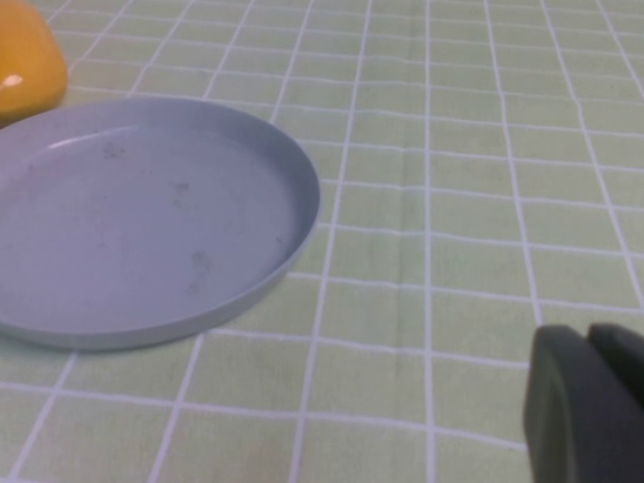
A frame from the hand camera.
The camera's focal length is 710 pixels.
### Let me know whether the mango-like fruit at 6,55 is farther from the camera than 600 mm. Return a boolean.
False

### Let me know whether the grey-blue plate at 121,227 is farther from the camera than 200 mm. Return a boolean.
True

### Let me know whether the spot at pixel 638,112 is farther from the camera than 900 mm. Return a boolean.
False

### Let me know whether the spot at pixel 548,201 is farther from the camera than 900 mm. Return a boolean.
False

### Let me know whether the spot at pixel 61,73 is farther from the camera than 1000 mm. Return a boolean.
False

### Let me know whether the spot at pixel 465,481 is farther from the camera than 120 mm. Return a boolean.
True

